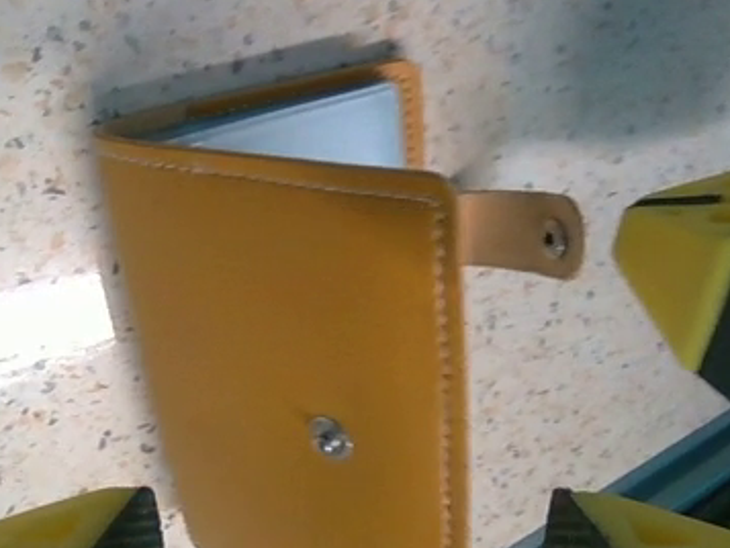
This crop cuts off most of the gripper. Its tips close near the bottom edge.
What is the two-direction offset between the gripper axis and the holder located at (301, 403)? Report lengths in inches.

It's 0.4 in to the left and 0.8 in down in the gripper's frame.

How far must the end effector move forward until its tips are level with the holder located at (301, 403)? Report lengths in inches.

1.9 in in the pointing direction.

